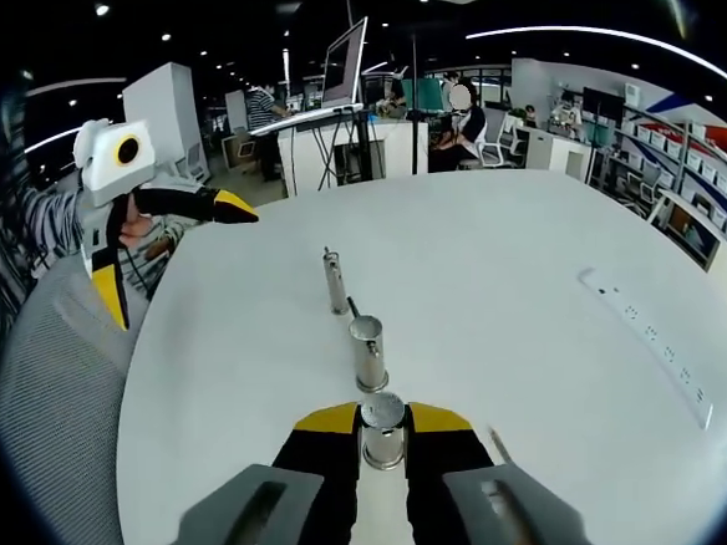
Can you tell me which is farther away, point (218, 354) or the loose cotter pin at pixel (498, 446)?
Point (218, 354)

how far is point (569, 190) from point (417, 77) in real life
52.6 inches

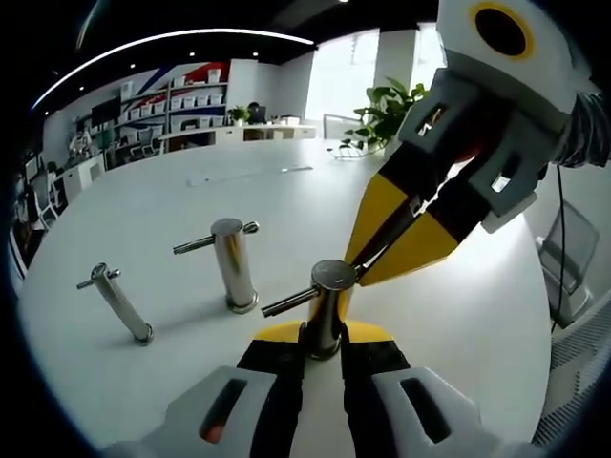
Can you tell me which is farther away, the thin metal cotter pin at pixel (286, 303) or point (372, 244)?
Point (372, 244)

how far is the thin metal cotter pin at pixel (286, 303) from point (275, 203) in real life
9.1 inches

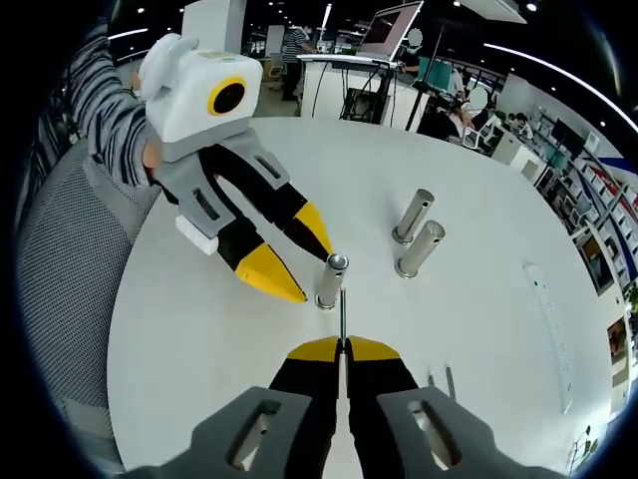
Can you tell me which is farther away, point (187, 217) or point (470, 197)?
Point (470, 197)

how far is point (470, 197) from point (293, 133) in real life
14.4 inches

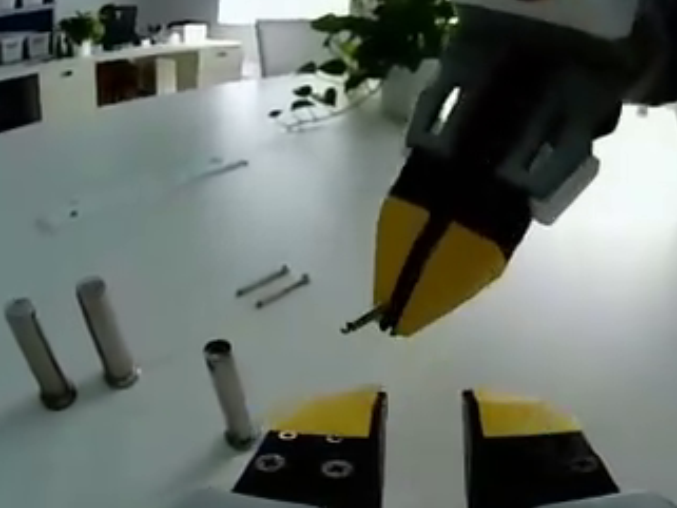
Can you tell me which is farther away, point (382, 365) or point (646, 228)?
Point (646, 228)

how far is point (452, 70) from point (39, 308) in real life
13.2 inches

